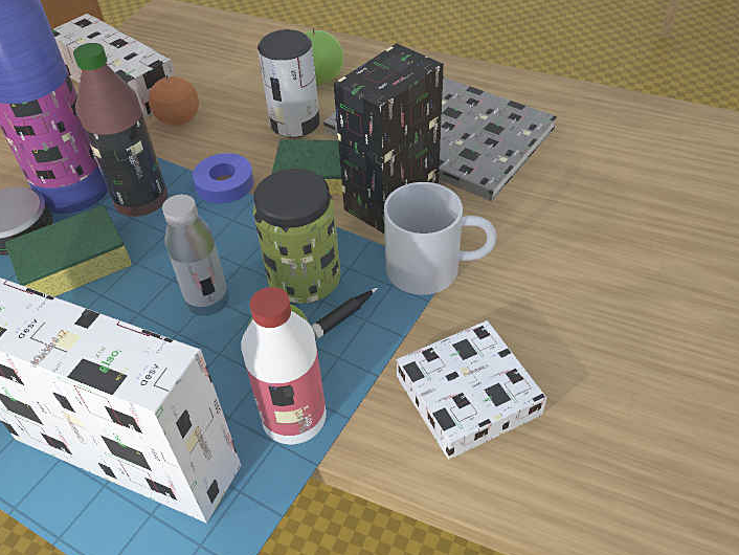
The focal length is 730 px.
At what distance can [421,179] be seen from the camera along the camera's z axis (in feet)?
2.738

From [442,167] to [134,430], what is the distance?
0.502 meters

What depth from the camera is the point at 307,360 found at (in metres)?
0.585

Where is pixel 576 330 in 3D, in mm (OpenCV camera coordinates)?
(207, 53, 734)

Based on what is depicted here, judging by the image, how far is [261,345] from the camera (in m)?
0.569

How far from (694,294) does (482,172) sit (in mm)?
273

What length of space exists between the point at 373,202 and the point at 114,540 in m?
0.421

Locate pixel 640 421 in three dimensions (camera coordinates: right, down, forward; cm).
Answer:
(24.4, 13.0, 66.3)

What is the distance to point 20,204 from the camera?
835 millimetres

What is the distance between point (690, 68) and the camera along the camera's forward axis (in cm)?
209.3

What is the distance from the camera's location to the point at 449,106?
0.965 m

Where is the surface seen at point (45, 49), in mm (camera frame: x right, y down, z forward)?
(-329, -231, 746)

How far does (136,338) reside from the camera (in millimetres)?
526

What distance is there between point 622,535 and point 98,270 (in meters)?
0.576

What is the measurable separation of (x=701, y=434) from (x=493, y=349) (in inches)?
7.73

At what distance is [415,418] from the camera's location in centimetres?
67.4

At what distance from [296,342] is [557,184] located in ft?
1.465

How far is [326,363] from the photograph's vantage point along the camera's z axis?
0.716 m
